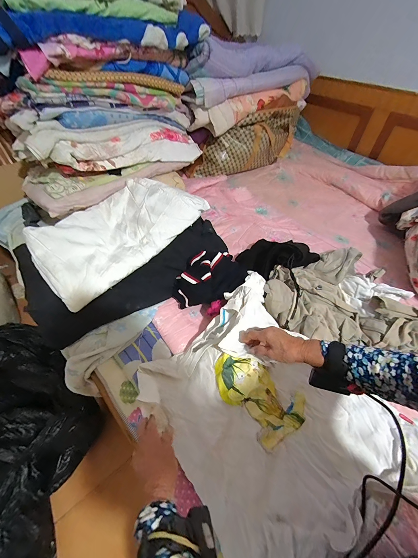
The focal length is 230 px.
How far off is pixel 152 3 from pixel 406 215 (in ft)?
3.45

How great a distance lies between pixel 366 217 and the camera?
1082mm

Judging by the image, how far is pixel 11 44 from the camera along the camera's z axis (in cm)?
54.7

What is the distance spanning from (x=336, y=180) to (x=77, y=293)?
52.15 inches

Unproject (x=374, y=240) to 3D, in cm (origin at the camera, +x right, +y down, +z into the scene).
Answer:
(68.3, -15.7, 94.5)

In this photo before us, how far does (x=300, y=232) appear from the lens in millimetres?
944

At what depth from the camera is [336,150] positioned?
58.55 inches

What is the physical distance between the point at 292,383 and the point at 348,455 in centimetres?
16.2

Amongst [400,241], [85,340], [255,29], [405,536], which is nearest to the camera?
[405,536]

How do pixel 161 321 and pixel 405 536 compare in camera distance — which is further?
pixel 161 321

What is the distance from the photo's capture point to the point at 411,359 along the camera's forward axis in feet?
1.15

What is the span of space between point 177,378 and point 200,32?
1.10 metres

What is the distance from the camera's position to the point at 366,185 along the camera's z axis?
1.15 metres

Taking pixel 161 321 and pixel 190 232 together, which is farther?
pixel 190 232

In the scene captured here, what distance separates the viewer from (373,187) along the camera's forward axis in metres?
1.14

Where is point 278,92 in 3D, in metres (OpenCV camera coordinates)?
(0.337, -0.905, 1.113)

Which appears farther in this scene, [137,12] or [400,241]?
[400,241]

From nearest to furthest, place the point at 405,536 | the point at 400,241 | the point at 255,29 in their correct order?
the point at 405,536 → the point at 400,241 → the point at 255,29

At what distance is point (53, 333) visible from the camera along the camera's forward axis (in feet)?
1.98

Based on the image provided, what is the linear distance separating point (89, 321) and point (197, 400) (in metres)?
0.36

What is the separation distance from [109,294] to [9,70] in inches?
25.39

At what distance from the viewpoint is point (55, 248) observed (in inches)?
25.87

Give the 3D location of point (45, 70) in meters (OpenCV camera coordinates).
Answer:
(-0.424, -0.541, 0.596)
